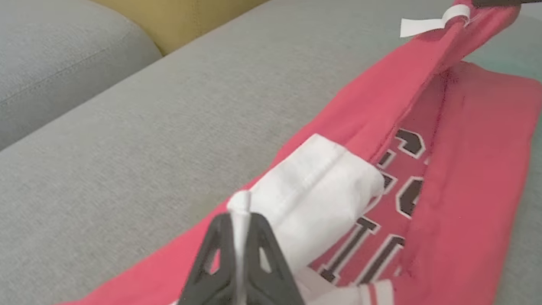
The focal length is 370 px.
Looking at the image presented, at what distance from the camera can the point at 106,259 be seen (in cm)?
22.2

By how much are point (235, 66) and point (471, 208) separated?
0.259m

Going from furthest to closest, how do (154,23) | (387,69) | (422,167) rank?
(154,23) > (387,69) > (422,167)

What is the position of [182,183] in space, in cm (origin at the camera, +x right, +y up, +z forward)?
(-6.6, -2.3, 27.2)

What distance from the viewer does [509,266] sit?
0.793 feet

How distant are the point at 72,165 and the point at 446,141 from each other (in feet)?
0.975

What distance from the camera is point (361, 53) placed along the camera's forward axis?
0.419 meters

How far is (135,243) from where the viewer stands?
9.10 inches

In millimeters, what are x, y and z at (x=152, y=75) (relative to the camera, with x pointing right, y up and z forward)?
(-131, 85, 414)

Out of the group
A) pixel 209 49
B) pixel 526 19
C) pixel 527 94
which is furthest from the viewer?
pixel 526 19

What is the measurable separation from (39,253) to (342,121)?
0.742 ft

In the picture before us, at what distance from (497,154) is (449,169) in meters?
0.045

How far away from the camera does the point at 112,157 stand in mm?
295

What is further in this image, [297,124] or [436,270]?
[297,124]

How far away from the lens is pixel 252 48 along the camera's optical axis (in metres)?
0.437

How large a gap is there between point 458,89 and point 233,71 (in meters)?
0.211

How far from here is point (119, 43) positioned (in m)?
0.561

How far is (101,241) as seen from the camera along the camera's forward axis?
9.17 inches

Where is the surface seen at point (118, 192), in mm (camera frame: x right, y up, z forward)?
(-112, -29, 265)

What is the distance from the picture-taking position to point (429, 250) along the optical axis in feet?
0.749

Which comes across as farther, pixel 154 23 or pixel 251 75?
pixel 154 23

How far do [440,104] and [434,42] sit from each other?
52 millimetres

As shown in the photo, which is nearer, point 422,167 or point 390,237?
point 390,237
